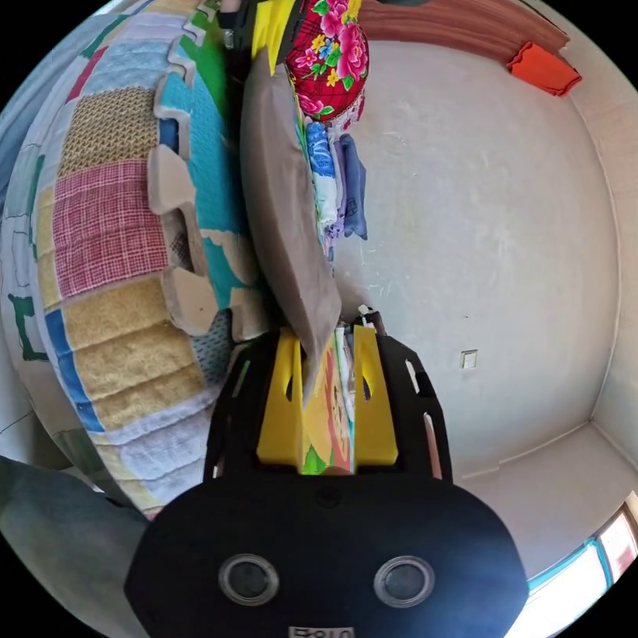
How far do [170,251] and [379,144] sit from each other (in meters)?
1.141

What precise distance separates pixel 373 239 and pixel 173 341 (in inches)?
39.39

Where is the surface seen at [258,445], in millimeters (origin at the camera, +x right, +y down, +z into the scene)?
(-19, 40, 61)

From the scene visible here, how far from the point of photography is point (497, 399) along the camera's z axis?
108.9cm

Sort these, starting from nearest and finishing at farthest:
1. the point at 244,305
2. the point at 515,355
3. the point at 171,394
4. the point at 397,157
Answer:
the point at 171,394, the point at 244,305, the point at 397,157, the point at 515,355

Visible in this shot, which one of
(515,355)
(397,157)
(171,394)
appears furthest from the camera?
(515,355)

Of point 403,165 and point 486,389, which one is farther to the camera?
point 486,389

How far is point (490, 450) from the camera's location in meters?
1.213

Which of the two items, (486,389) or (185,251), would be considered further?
(486,389)

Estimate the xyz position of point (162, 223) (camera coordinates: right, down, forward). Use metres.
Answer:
(-0.088, -0.054, 0.099)

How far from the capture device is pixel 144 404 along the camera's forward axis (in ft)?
0.301

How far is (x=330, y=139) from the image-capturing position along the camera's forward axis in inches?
23.48

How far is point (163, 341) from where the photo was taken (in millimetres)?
100

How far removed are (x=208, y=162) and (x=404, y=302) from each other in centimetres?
103.2

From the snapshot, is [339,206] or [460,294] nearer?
[339,206]

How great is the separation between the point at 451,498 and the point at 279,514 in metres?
0.044

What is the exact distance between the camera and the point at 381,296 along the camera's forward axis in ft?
3.380

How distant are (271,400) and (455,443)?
175.1 centimetres

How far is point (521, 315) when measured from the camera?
0.923 metres

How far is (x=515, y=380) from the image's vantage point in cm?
103.3

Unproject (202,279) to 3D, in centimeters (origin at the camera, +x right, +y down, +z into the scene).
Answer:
(-6.1, -2.2, 10.6)

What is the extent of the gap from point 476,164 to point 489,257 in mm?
489

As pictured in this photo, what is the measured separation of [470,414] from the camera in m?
1.146
